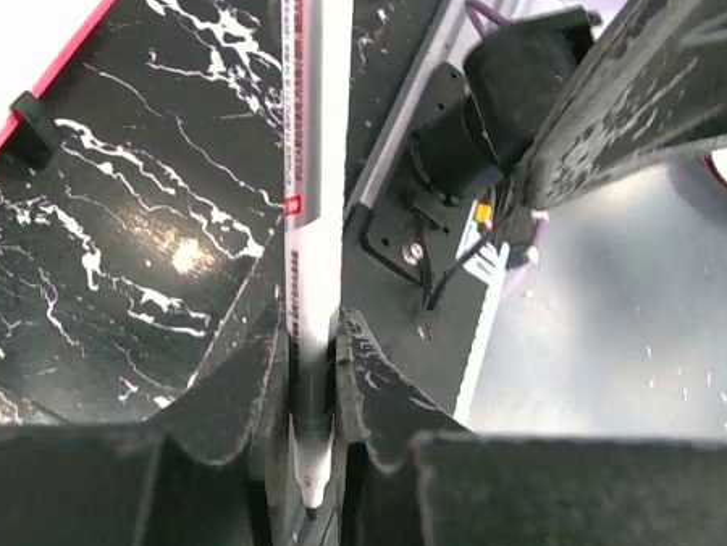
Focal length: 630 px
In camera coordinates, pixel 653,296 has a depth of 0.583 m.
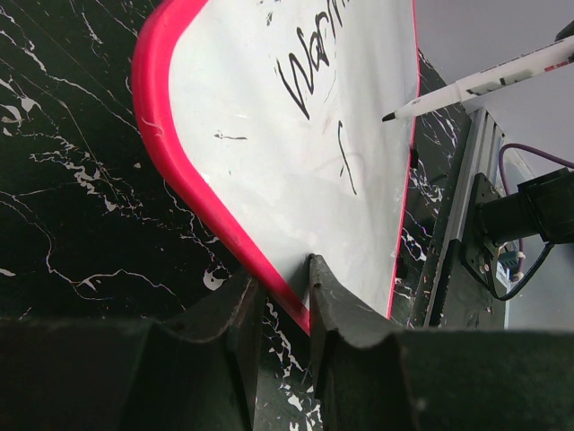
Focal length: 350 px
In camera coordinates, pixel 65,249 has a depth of 0.207 m.
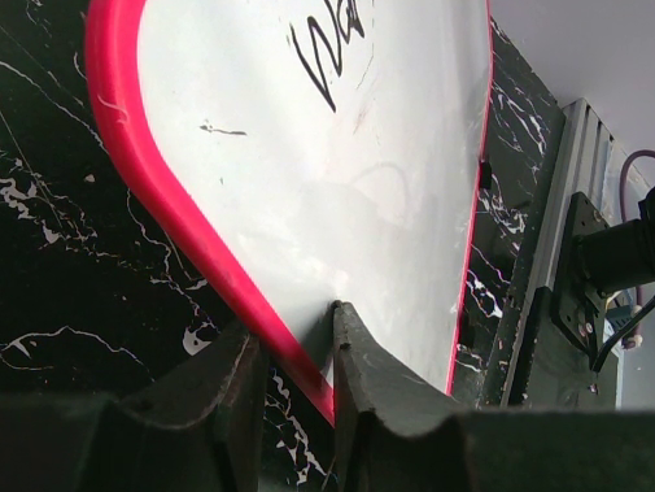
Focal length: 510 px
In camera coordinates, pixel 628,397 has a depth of 0.506 m.
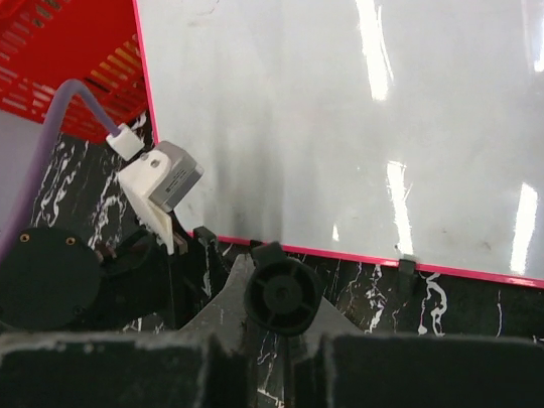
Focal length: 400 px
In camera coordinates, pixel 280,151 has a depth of 0.360 m.
